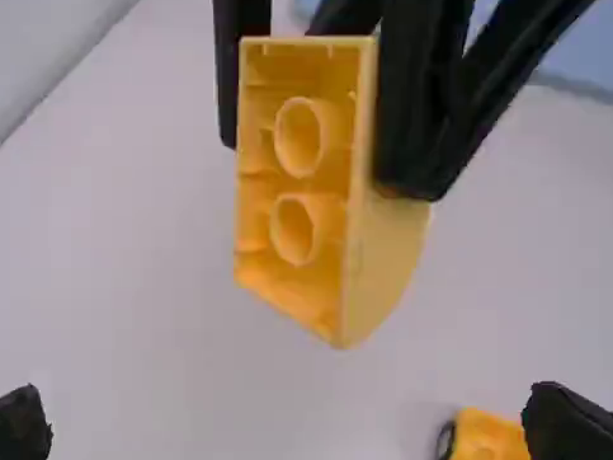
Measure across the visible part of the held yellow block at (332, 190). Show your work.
Actual span ≈ 4.7 cm
Endpoints: (332, 37), (332, 346)
Span in pixels = 346 − 37 = 309 px
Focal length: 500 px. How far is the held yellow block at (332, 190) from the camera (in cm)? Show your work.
Depth = focal length × actual span ÷ span in pixels = 500 × 4.7 ÷ 309 = 7.6 cm
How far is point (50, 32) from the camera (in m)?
0.466
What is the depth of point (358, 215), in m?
0.072
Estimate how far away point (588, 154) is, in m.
0.414
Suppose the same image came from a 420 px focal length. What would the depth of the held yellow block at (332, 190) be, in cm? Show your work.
Depth = focal length × actual span ÷ span in pixels = 420 × 4.7 ÷ 309 = 6.4 cm
